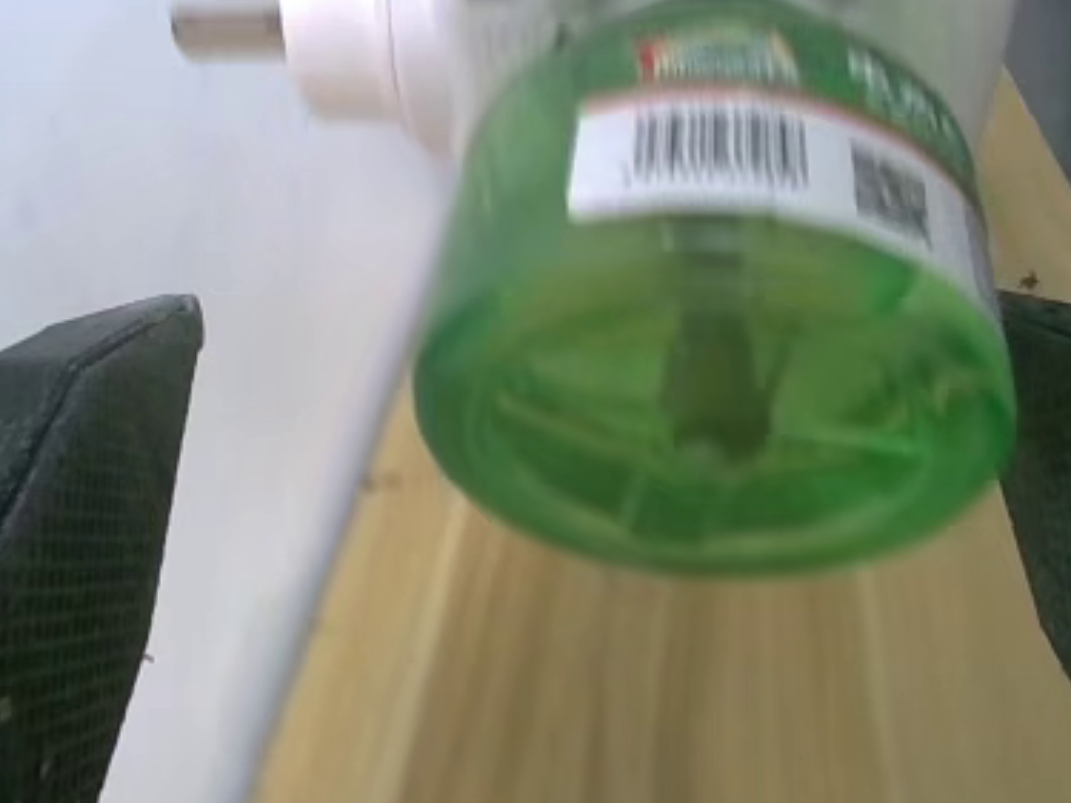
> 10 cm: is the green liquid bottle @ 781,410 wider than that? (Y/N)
N
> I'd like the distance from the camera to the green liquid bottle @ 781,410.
The green liquid bottle @ 781,410 sits about 83 mm away.
